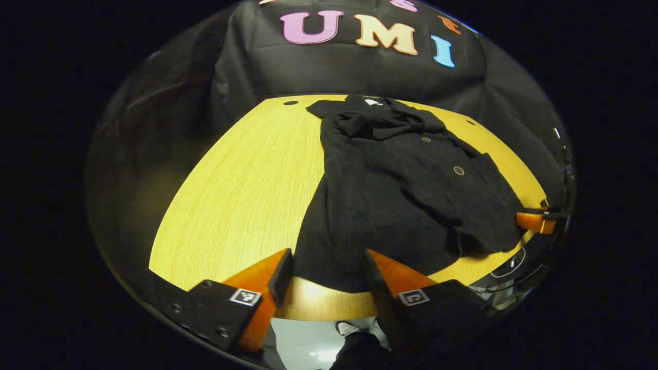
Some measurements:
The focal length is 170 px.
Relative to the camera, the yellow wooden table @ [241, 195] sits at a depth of 7 in.
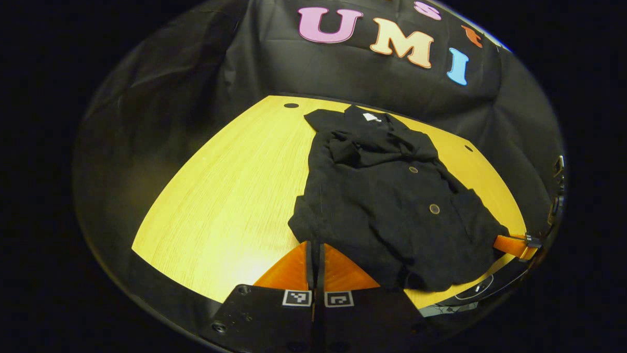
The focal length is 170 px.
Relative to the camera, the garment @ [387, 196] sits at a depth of 8 in.
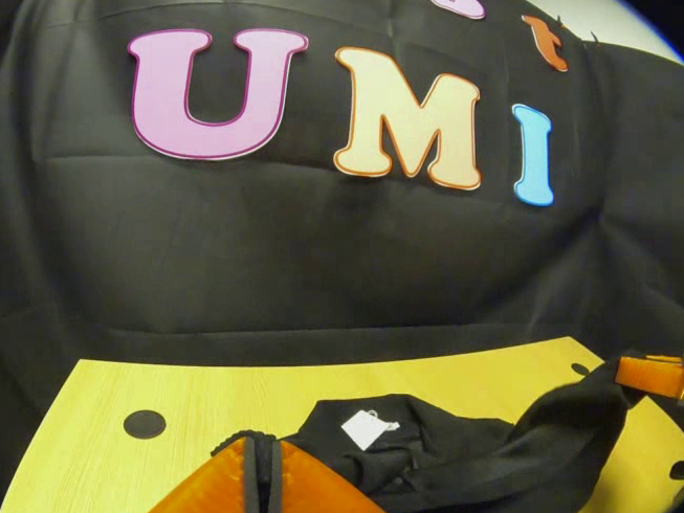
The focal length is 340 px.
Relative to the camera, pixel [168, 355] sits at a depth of 22 in.
